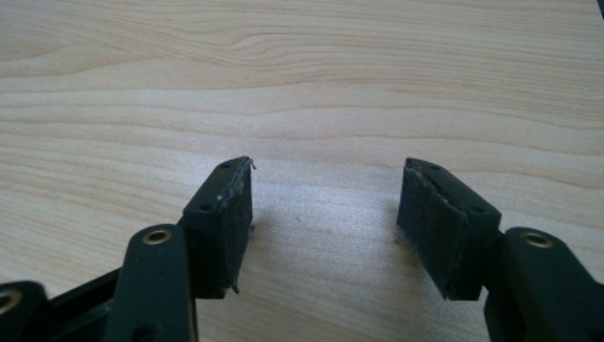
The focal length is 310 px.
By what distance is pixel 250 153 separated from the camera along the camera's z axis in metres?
0.126

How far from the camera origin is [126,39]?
6.60 inches

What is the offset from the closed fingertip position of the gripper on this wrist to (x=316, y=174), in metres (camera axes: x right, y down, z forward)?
(-0.003, -0.005, 0.007)

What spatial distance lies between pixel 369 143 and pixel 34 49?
0.610 ft

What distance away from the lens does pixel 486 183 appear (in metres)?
0.114

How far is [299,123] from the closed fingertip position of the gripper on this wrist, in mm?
34

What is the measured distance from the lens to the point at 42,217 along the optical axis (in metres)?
0.116

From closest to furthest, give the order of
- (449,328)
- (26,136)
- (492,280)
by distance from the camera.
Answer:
(492,280) < (449,328) < (26,136)

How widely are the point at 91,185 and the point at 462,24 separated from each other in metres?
0.189

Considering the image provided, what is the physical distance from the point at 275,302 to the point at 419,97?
10.3 cm

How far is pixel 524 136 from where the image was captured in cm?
12.3

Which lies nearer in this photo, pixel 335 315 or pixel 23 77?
pixel 335 315

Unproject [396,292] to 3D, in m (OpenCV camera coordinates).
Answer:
(0.030, 0.038, 0.096)

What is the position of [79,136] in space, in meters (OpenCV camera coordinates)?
(-0.098, -0.015, 0.135)

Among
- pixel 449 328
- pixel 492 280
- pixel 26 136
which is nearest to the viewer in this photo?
pixel 492 280

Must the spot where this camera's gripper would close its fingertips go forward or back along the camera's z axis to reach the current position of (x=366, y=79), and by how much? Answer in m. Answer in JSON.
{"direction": "forward", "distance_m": 0.031}

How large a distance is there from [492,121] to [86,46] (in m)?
0.205

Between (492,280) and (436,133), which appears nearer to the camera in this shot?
(492,280)

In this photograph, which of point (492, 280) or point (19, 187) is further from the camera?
point (19, 187)

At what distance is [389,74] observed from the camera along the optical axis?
144 mm

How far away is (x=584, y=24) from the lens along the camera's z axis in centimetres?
15.4

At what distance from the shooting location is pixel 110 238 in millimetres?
110

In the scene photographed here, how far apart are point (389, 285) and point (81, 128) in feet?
0.468

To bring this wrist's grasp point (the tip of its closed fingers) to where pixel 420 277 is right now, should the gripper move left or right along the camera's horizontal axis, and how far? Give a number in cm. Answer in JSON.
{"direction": "right", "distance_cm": 2.9}

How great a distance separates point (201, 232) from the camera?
0.068 metres

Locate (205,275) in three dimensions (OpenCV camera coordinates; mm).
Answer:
(-22, 24, 71)

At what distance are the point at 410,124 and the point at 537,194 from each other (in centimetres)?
5.1
